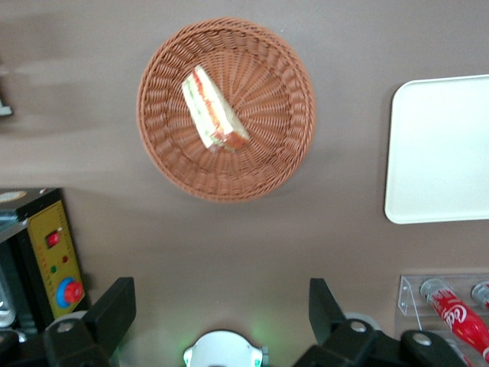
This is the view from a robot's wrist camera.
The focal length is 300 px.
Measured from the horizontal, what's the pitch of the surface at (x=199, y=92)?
47°
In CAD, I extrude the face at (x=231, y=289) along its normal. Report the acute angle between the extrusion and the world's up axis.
0°
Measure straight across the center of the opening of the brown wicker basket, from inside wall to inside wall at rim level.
27.7 cm
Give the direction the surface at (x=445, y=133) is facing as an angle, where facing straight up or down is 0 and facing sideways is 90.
0°
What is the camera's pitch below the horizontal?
72°
